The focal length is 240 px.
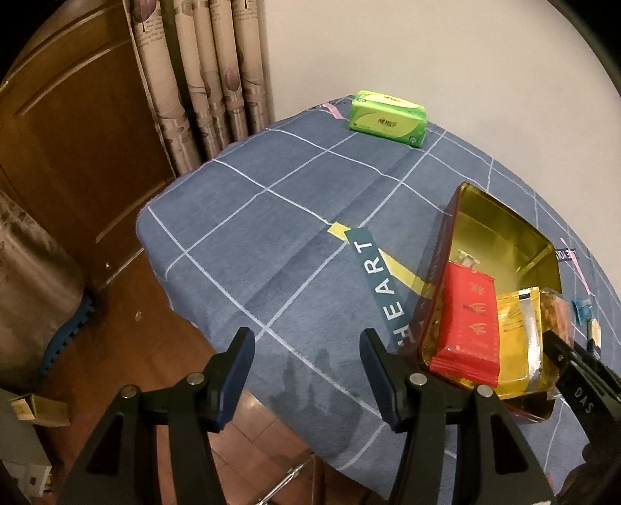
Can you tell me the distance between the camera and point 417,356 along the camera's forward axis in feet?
0.46

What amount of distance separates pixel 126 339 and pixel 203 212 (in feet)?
2.48

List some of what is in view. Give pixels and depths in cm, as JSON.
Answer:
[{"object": "blue checked tablecloth", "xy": [272, 233], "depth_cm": 24.7}]

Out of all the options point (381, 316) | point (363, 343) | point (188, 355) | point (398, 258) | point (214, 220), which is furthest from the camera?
point (188, 355)

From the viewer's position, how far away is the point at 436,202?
27.8 cm

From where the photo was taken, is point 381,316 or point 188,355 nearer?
point 381,316

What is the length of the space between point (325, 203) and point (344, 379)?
0.19m

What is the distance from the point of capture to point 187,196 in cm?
28.2

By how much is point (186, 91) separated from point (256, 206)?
0.59 meters

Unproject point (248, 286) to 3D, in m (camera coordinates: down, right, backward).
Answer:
(0.017, -0.053, -0.216)

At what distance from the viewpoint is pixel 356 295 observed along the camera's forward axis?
0.689 ft

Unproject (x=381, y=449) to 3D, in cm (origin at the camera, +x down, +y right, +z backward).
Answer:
(14.4, 6.0, -14.2)

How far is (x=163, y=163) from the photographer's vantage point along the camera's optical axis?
657 millimetres

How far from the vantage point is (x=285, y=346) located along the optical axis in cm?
18.7

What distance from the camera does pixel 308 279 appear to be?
21.8 centimetres

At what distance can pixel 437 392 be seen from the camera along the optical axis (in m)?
0.06

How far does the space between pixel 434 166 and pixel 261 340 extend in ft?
1.17

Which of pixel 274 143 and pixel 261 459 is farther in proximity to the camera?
pixel 261 459
